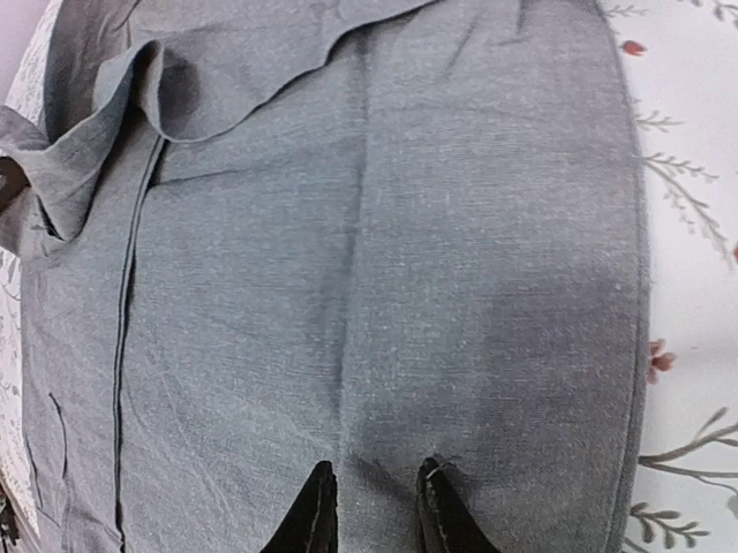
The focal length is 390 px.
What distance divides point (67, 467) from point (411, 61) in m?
0.289

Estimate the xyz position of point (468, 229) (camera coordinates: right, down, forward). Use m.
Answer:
(0.024, -0.011, 0.096)

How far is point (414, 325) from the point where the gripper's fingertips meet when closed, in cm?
4.1

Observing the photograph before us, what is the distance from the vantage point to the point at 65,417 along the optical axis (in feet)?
0.586

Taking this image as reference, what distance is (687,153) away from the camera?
0.241 ft

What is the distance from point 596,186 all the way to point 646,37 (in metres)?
0.051

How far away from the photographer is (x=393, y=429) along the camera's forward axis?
9.7cm

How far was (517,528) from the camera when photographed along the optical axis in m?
0.081

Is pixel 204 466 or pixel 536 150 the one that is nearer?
pixel 536 150

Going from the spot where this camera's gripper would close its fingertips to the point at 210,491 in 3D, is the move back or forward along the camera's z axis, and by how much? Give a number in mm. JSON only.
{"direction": "forward", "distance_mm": 28}

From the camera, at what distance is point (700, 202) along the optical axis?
0.072 metres

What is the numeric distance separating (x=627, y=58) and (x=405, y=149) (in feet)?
0.229

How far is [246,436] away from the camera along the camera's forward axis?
0.116 meters

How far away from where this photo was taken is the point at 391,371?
9.9cm

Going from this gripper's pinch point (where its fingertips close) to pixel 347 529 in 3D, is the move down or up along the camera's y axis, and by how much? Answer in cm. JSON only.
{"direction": "down", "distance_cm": 2.3}

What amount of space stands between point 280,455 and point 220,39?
0.169 meters

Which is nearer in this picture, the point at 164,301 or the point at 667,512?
the point at 667,512

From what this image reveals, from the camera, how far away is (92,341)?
0.536ft

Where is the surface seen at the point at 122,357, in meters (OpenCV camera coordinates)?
(-0.112, 0.038, 0.150)

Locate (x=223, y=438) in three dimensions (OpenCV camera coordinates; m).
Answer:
(-0.050, 0.056, 0.120)

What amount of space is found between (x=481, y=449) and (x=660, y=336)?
0.170 ft

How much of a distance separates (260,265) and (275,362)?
31 mm

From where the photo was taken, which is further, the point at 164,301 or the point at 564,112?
the point at 164,301

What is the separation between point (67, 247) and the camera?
191 millimetres

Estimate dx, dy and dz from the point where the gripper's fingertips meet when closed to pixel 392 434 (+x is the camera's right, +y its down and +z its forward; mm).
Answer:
(4, -10, 4)
